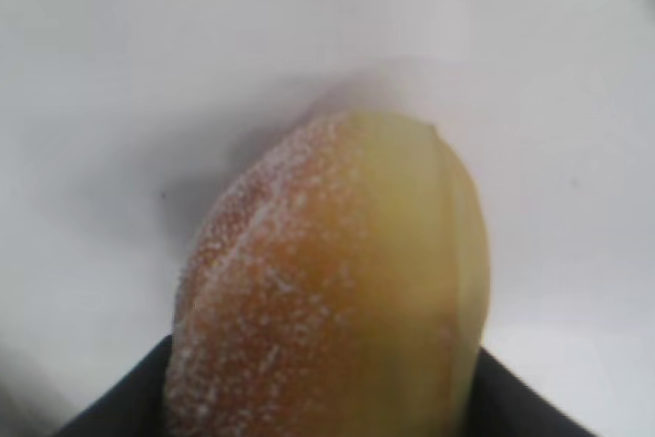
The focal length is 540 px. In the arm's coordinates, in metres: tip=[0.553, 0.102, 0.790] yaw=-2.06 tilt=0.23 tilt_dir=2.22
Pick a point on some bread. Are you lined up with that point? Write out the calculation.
Bread: at (333, 300)
Spot straight below the gripper: (328, 292)
Error right in the image ≈ 0.003 m
Error up in the image ≈ 0.038 m
Image right, in the arm's axes = (cos(yaw), sin(yaw)) = (cos(-2.06), sin(-2.06)) = (-0.470, -0.883)
Image up, in the arm's axes = (-sin(yaw), cos(yaw)) = (0.883, -0.470)
Move = error right · image right + error up · image up = 0.003 · (-0.470, -0.883) + 0.038 · (0.883, -0.470) = (0.032, -0.021) m
Target = tip + move = (0.553, 0.102) + (0.032, -0.021) = (0.585, 0.081) m
Distance to move = √(0.032² + (-0.021)²) = 0.038 m
Lined up (within 0.02 m)? 0.038 ≥ 0.02, so no
